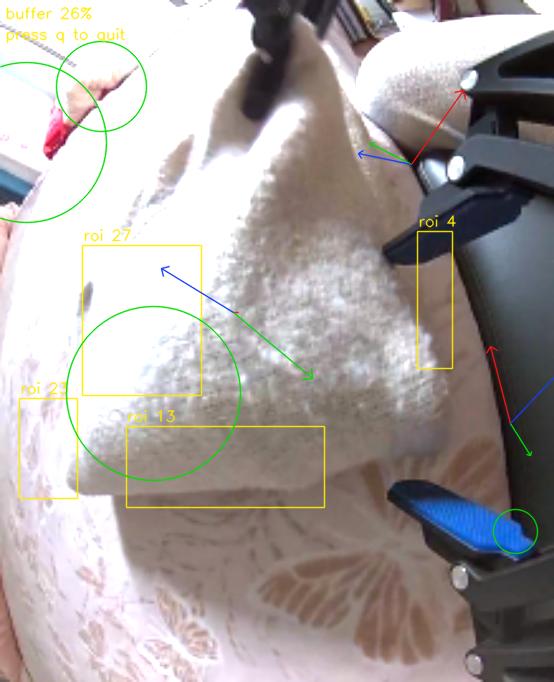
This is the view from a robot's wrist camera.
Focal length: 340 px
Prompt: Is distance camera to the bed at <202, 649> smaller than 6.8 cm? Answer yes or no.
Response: No.

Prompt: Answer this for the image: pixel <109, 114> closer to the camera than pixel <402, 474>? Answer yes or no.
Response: No.

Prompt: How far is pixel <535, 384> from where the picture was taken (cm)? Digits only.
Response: 13.1

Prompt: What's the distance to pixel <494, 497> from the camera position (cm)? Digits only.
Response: 12.4

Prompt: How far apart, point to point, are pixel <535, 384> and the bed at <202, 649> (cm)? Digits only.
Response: 26.6

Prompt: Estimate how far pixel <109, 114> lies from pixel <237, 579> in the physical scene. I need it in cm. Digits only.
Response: 104.7

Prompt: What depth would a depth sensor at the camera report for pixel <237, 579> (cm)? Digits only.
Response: 16.4

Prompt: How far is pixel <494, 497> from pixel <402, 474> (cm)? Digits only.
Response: 4.9

